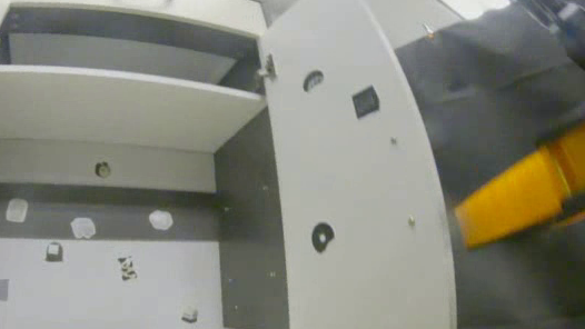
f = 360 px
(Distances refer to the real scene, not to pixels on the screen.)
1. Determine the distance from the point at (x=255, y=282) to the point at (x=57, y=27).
61.6 centimeters
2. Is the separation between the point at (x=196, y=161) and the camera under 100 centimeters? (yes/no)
yes
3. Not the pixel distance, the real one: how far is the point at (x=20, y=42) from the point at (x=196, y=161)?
47.6 centimeters
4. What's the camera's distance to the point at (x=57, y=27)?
48.2 centimeters
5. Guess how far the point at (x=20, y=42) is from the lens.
48.8 centimeters
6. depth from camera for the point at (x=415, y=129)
34.0 centimeters
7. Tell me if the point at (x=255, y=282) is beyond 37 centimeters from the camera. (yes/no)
yes
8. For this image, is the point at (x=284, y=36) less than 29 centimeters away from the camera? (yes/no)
no
